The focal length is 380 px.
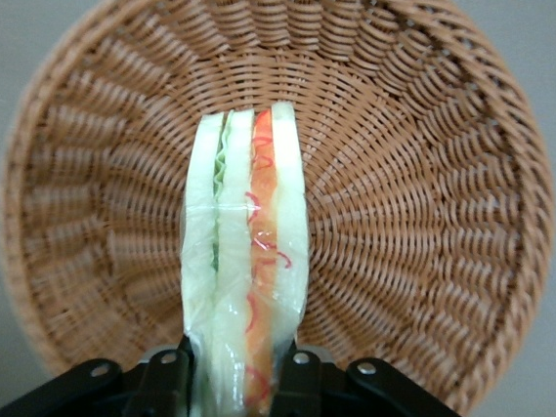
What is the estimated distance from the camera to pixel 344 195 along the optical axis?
23.5cm

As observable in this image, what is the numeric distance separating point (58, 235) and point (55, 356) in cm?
6.9

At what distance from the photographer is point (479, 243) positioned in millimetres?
218

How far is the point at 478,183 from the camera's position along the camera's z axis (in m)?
0.211

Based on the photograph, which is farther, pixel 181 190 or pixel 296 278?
pixel 181 190

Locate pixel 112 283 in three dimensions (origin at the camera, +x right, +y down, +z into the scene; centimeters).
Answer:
(-10.9, 4.9, 24.7)

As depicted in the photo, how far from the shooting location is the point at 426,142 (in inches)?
9.07

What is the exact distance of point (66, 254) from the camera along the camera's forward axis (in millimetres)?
227

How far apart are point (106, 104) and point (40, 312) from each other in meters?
0.124

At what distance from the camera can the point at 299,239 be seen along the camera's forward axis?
14.3 cm

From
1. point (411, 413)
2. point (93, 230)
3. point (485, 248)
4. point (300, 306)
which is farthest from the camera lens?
point (93, 230)

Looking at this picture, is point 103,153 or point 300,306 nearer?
point 300,306

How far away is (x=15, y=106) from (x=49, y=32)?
5.3 centimetres

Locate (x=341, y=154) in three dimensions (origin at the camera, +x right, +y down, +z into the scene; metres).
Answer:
(0.038, -0.033, 0.231)

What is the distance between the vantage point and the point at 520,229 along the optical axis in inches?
7.71

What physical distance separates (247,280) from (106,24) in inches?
5.66

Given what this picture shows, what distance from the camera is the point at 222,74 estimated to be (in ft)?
0.743

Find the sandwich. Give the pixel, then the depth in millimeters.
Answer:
(246, 261), 139 millimeters

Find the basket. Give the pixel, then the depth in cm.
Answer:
(426, 212), 23.5 cm
